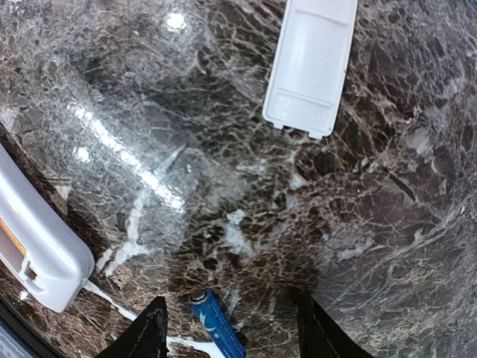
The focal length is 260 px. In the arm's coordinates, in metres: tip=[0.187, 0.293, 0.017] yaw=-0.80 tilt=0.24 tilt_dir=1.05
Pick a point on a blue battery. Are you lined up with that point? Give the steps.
Blue battery: pixel (203, 301)
Going straight down, the gripper lands at: (233, 299)
Offset right in the image ≈ -0.012 m
Offset up in the image ≈ 0.001 m
Image right, in the arm's axes = (cos(yaw), sin(yaw)) = (cos(-0.80), sin(-0.80)) = (0.697, -0.717)
Image up, in the arm's axes = (-sin(yaw), cos(yaw)) = (0.717, 0.697)
Move = offset right * image right + offset up * image up = -0.012 * (0.697, -0.717) + 0.001 * (0.717, 0.697) = (-0.008, 0.009) m
New position = tip + move = (0.187, 0.293) + (-0.008, 0.009) = (0.179, 0.302) m
Distance to move = sqrt((-0.008)^2 + 0.009^2) = 0.012 m
Lined up (within 0.02 m)? 0.012 < 0.02, so yes
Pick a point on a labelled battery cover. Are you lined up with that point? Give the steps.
Labelled battery cover: pixel (310, 63)
Going straight down, the gripper lands at: (233, 299)
Offset right in the image ≈ 0.026 m
Offset up in the image ≈ 0.092 m
Image right, in the arm's axes = (cos(yaw), sin(yaw)) = (cos(-0.80), sin(-0.80)) = (0.697, -0.717)
Image up, in the arm's axes = (-sin(yaw), cos(yaw)) = (0.717, 0.697)
Move = offset right * image right + offset up * image up = 0.026 * (0.697, -0.717) + 0.092 * (0.717, 0.697) = (0.084, 0.045) m
New position = tip + move = (0.187, 0.293) + (0.084, 0.045) = (0.271, 0.338) m
Distance to move = sqrt(0.084^2 + 0.045^2) = 0.095 m
Lined up (within 0.02 m)? 0.095 >= 0.02, so no
